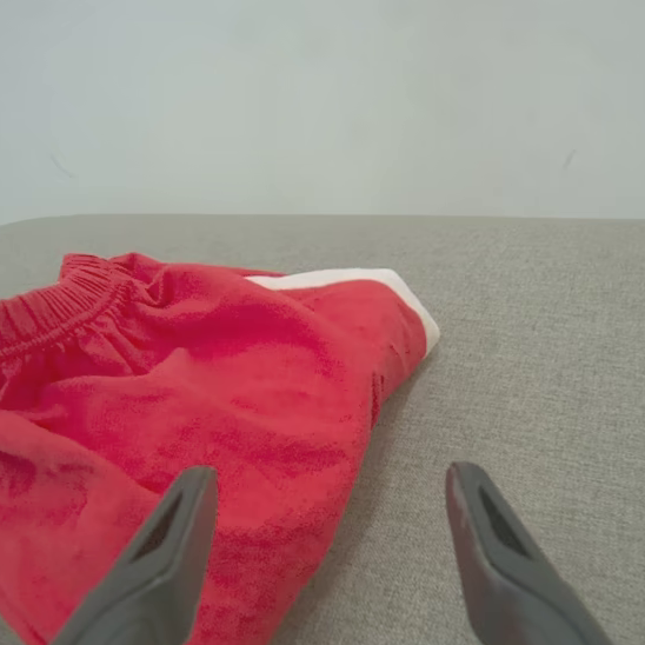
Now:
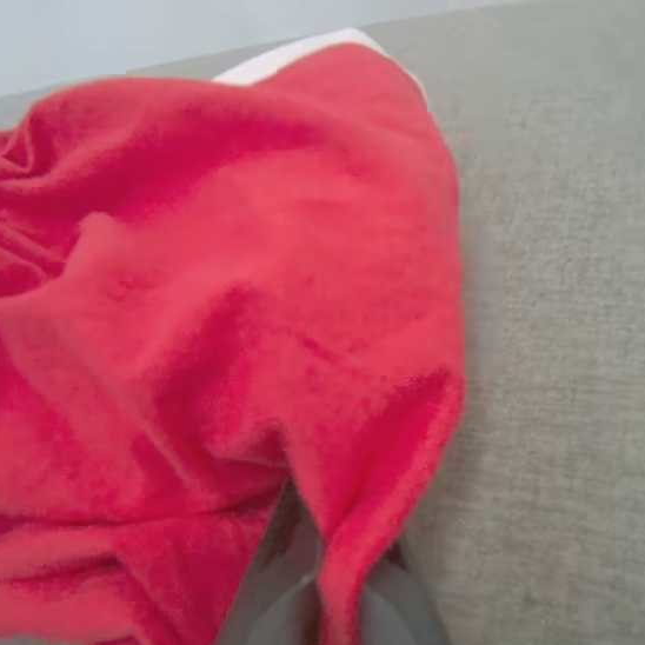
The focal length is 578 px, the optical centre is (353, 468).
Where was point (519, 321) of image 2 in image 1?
[526, 466]
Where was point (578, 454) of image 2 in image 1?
[562, 559]
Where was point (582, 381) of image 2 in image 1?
[566, 512]
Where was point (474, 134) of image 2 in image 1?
[498, 327]
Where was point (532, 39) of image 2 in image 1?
[541, 259]
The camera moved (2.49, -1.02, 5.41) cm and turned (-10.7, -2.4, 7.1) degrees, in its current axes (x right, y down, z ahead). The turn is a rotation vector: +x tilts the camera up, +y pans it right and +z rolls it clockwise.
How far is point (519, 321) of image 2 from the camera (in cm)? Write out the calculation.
In image 1: (526, 466)
Lens distortion: small
Corrected for the turn = (526, 466) rotated by (10.7, 2.4, -7.1) degrees = (548, 332)
Parallax in x = 548 - 519 = 29 px
Pixels from centre = 548 - 353 = 195 px
Depth = (focal length * move right - pixels from centre * move ahead) / parallax = (578 * 2.49 - 195 * 5.41) / 29 = (1439.22 - 1054.95) / 29 = 384.27 / 29 = 13.3 cm
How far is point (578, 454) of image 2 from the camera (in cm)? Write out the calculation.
In image 1: (562, 559)
Lens distortion: small
Corrected for the turn = (562, 559) rotated by (10.7, 2.4, -7.1) degrees = (591, 423)
Parallax in y = 423 - 454 = -31 px
Pixels from centre = 423 - 468 = -45 px
Depth = (focal length * move down - pixels from centre * move ahead) / parallax = (578 * (-1.02) - (-45) * 5.41) / (-31) = (-589.56 - (-243.45)) / (-31) = -346.11 / (-31) = 11.2 cm
